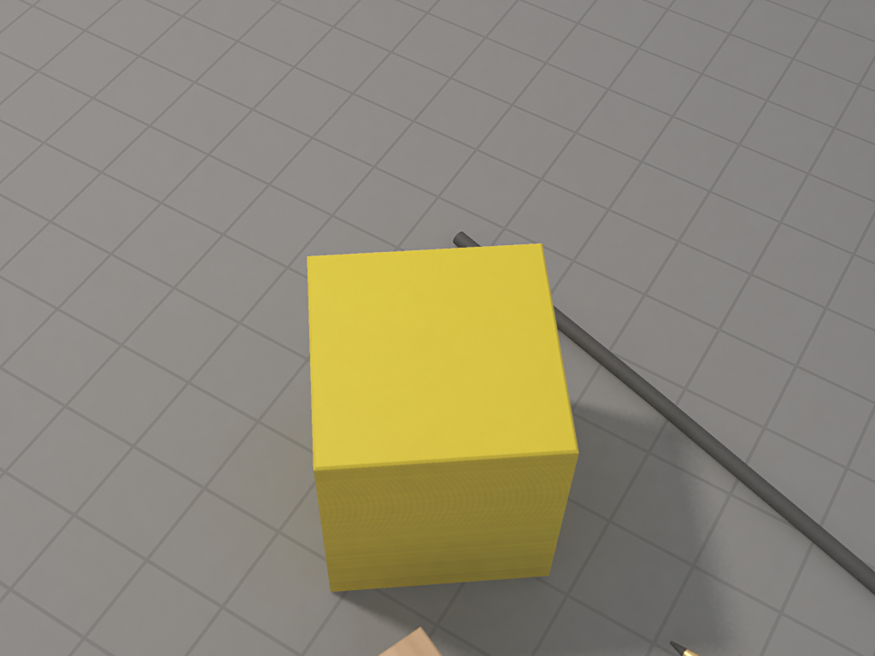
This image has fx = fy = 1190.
(1) Which is closer to where the photo was taken from, the block at (437, 415) or the surface at (632, 247)? Tell me briefly.
Solution: Going with the block at (437, 415).
(2) How far from the camera would you say the surface at (742, 131) is? Answer in a sentence.
Solution: It's roughly 16 inches from the lens.
(3) Report the depth value at the surface at (442, 296). Tell me briefly.
Solution: Approximately 11 inches.
(4) Any idea how far the surface at (11, 56) is from the block at (437, 415)? Tell me briefly.
Solution: Just about 10 inches.
(5) Would the surface at (498, 436) be farther from the viewpoint than the surface at (360, 580)?
Solution: No
(6) Does the gap between the lens and the surface at (11, 56) exceed 30 inches?
Solution: No
(7) Distance of the surface at (387, 241) from the lens? Answer in a sentence.
Solution: I'd say 14 inches.
